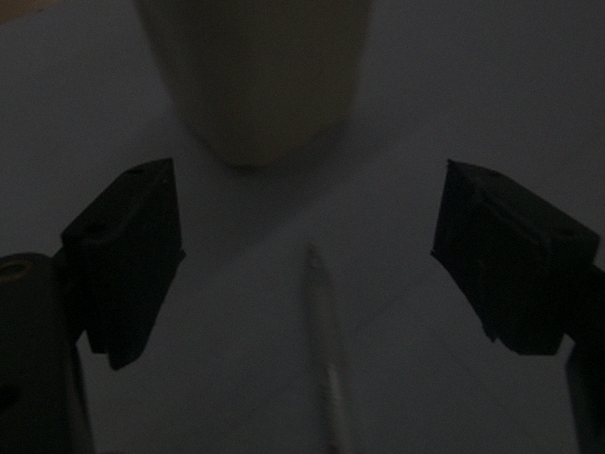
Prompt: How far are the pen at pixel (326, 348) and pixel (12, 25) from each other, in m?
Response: approximately 0.294 metres

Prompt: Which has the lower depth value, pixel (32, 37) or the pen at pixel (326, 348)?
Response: the pen at pixel (326, 348)

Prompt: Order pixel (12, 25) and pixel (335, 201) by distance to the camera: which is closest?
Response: pixel (335, 201)

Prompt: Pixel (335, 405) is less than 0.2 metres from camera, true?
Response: yes

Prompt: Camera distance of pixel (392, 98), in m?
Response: approximately 0.228 metres

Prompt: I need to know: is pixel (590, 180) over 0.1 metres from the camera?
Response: yes

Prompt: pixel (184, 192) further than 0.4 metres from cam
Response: no

